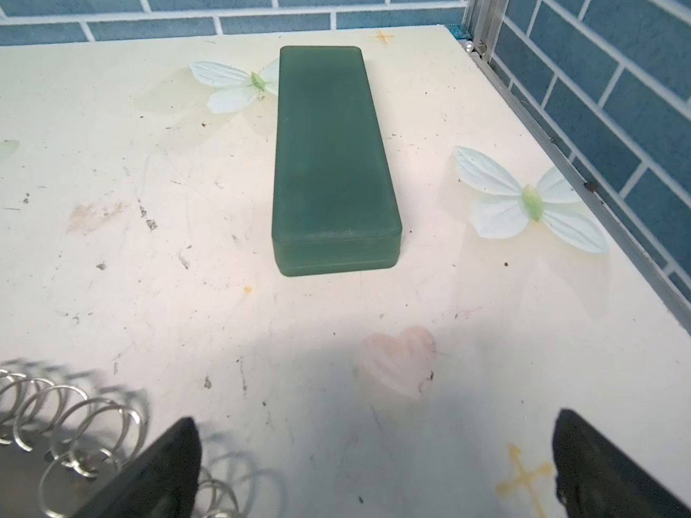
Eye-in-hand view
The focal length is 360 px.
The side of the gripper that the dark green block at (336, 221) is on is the left.
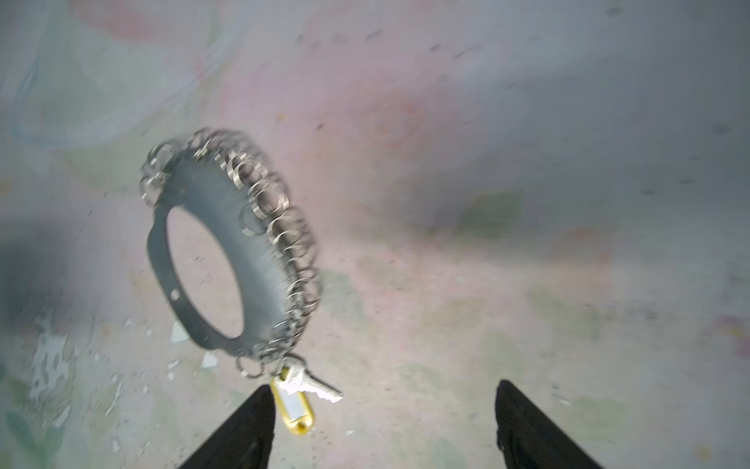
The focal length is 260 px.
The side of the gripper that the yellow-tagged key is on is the left.
